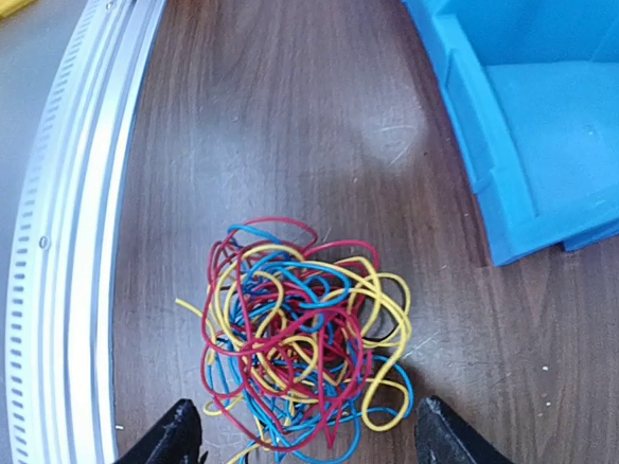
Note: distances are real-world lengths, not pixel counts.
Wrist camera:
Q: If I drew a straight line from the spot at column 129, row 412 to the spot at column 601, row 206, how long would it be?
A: 10.9 inches
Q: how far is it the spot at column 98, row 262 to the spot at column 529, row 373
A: 11.4 inches
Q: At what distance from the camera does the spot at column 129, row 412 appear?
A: 7.8 inches
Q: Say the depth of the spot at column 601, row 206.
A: 3.9 inches
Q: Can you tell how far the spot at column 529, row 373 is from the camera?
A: 6.6 inches
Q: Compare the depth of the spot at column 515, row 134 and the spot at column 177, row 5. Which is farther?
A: The spot at column 177, row 5
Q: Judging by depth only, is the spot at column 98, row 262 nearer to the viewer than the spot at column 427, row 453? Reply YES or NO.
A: NO
